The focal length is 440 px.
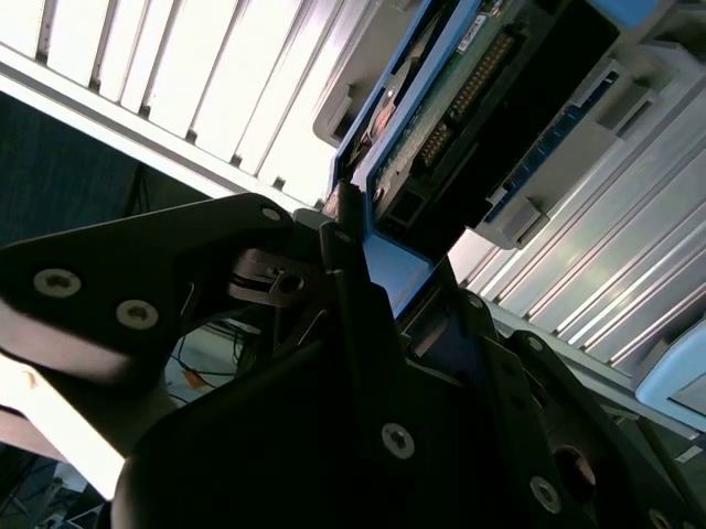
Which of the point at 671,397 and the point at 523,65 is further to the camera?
the point at 671,397

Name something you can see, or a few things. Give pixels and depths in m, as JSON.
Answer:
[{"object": "blue rail", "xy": [393, 266], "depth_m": 0.137}, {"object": "disk", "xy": [487, 98], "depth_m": 0.118}]

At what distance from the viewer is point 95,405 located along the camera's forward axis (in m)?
0.067

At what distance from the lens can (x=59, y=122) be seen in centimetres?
118.0

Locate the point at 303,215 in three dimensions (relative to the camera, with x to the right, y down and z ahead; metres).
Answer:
(-0.014, -0.013, 0.126)

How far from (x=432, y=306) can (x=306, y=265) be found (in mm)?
46

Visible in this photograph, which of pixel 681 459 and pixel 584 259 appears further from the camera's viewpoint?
pixel 681 459

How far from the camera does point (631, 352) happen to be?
0.459m

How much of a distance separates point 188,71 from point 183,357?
1.262m

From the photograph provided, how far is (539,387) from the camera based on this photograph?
11.3cm

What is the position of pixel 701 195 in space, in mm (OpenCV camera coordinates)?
(296, -56, 366)

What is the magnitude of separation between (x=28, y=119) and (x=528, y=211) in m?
1.365

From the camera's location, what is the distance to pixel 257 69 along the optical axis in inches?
12.93

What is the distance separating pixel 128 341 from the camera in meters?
0.067

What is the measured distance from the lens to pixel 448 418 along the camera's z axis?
0.085 m

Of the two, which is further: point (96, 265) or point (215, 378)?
point (215, 378)

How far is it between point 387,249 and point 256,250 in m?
0.044

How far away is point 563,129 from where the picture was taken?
31.6cm
